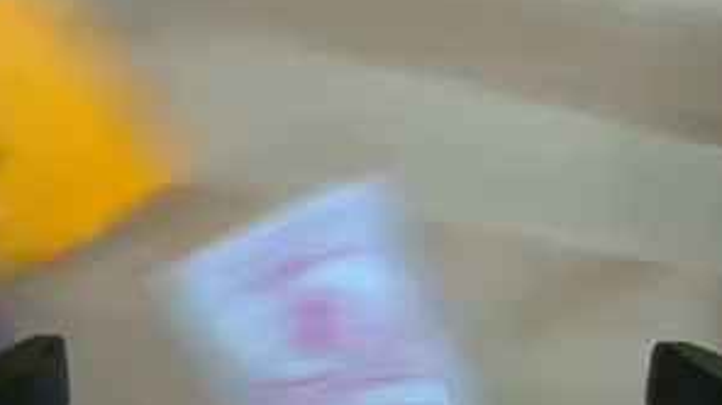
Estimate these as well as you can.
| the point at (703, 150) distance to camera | 0.28 meters. |
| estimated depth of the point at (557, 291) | 0.27 meters. |
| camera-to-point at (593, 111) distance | 0.27 meters. |
